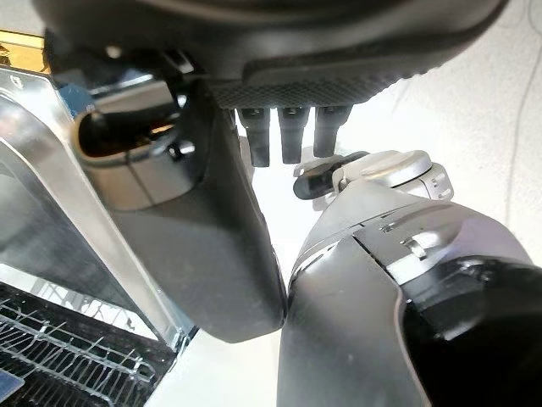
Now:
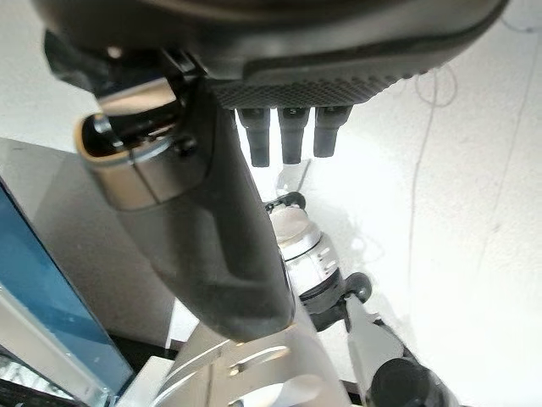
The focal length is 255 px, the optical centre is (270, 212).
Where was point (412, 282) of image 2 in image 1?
hidden
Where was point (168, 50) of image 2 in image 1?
on the gripper
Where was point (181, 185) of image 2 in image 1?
on the gripper
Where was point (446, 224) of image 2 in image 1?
[537, 196]
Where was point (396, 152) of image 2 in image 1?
[488, 109]
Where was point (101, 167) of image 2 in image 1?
on the gripper
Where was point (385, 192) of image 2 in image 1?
[469, 155]
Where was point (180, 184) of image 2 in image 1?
on the gripper
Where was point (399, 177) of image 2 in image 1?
[487, 139]
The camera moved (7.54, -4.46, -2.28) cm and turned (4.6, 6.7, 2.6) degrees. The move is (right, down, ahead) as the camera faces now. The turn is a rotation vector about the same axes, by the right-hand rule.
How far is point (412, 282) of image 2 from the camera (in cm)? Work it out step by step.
In image 1: hidden, so can't triangulate
Depth: about 70.1 cm
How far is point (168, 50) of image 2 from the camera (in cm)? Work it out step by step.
In image 1: it moves with the camera, so can't triangulate
Depth: about 4.5 cm
